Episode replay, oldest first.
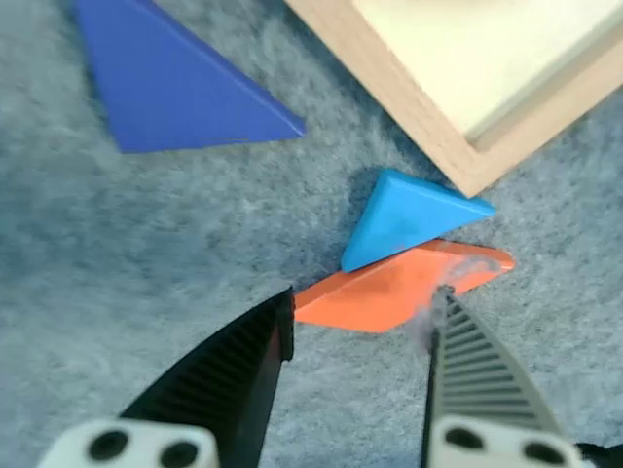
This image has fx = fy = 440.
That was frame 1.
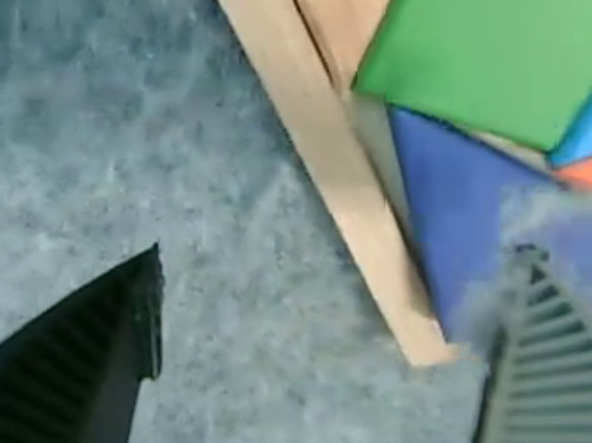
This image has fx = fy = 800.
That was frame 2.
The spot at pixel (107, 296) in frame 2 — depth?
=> Roughly 11.7cm.
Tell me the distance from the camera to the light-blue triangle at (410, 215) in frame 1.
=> Roughly 12.7cm.
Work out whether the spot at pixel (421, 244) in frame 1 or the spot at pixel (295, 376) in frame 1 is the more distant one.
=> The spot at pixel (295, 376) in frame 1.
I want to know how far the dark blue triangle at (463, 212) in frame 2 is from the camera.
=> Roughly 13.7cm.
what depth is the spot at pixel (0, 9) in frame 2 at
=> Roughly 12.6cm.
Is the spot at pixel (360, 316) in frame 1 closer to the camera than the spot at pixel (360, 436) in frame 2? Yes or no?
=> Yes.
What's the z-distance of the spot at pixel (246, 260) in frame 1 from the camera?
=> Roughly 14.5cm.
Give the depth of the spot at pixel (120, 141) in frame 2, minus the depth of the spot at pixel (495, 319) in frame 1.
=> -2.2cm.
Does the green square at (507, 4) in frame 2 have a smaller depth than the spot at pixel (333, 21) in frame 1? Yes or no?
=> No.
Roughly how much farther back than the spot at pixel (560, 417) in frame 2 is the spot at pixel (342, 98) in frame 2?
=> Roughly 3.6cm.
